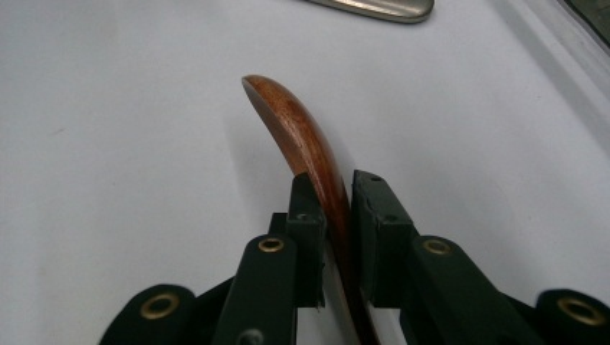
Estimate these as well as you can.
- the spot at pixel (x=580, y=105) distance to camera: 4.9 inches
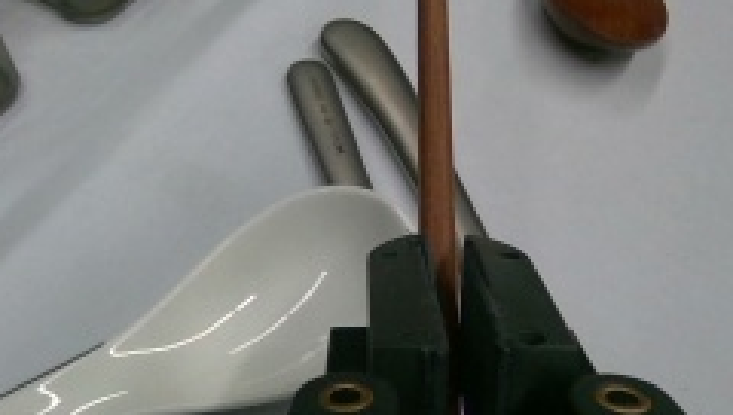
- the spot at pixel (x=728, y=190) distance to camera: 7.5 inches
